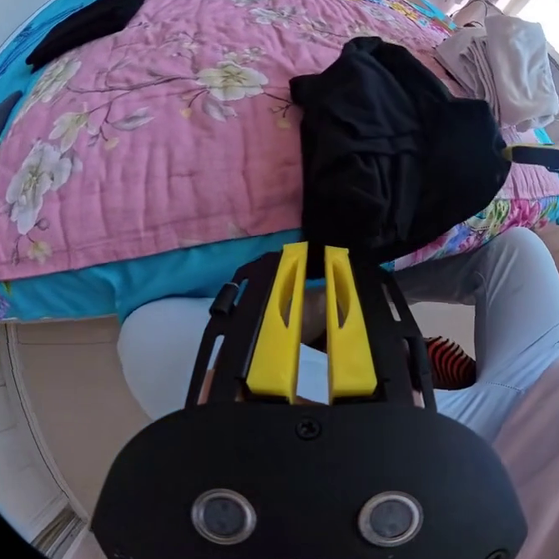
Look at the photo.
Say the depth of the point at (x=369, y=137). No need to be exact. 21 centimetres
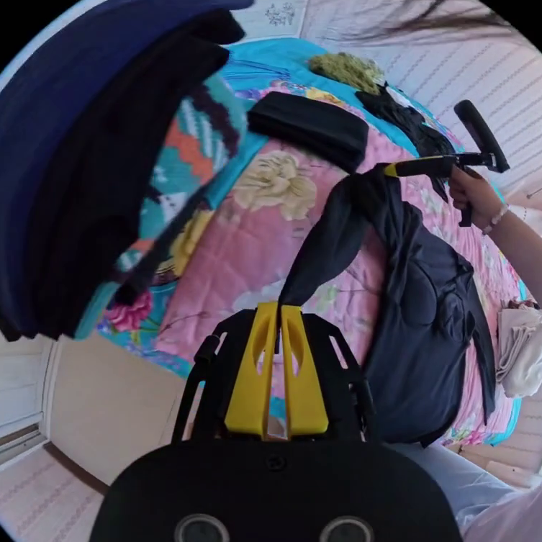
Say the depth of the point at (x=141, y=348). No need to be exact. 33 centimetres
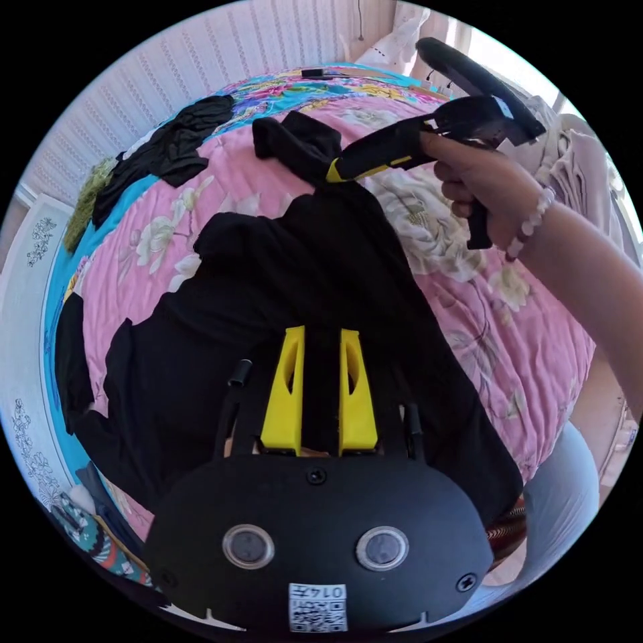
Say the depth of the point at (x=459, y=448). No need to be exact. 14 centimetres
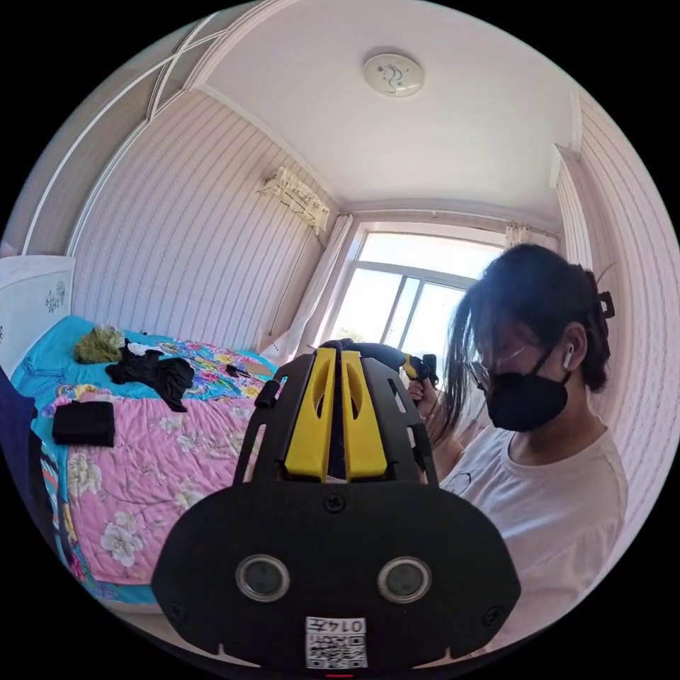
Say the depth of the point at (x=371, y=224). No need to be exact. 300 centimetres
